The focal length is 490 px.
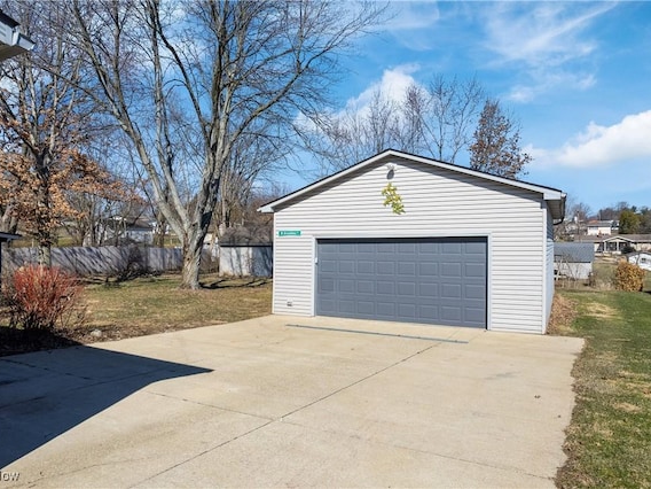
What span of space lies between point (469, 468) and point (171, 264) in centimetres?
3181

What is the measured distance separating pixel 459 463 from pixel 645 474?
4.53 ft

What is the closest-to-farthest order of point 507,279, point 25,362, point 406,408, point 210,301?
1. point 406,408
2. point 25,362
3. point 507,279
4. point 210,301

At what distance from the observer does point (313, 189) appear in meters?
13.0

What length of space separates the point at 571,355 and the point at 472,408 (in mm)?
3915

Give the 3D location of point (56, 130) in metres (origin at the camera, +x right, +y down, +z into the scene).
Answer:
(-11.57, -4.91, 20.90)

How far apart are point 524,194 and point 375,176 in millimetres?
3534

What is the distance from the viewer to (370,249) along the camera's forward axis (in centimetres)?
1240

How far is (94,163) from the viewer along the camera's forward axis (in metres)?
21.4

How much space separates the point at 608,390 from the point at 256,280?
2179 cm

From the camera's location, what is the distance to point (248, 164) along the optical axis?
38.6m

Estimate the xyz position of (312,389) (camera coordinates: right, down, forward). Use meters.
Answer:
(-0.16, 1.80, 6.04)

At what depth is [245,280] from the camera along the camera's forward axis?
2639 cm

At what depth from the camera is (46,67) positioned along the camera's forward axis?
18.5 m

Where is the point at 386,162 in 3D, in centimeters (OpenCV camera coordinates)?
(152, -204, 1213)

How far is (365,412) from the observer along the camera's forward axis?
5.19 m

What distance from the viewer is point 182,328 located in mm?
10884

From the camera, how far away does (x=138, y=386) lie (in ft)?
19.8

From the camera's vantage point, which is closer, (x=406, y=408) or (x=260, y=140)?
(x=406, y=408)

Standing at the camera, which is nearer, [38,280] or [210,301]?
[38,280]

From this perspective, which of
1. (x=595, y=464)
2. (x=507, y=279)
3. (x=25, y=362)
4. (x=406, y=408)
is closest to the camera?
(x=595, y=464)

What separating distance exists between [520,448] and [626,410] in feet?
6.00
